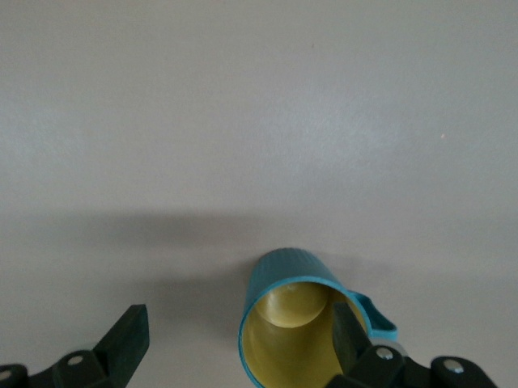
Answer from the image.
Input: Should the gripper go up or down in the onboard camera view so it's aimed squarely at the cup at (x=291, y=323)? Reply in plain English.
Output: Should be down.
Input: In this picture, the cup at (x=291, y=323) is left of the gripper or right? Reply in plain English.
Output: Right.
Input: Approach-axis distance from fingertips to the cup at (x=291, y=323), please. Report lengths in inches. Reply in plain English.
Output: 4 inches more.
